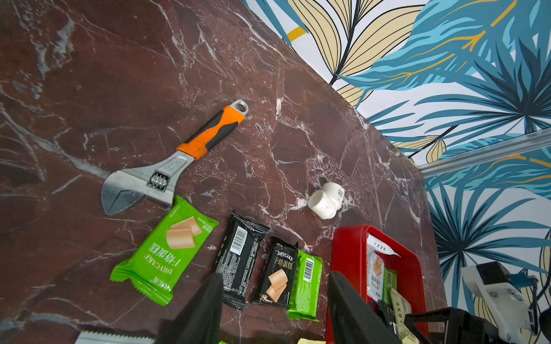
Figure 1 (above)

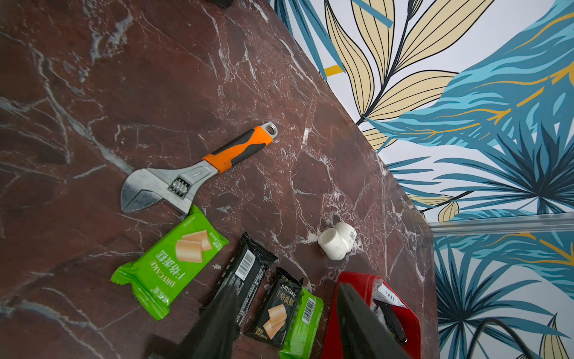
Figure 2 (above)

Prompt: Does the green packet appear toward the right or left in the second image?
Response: left

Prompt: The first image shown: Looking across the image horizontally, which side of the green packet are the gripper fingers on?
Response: right

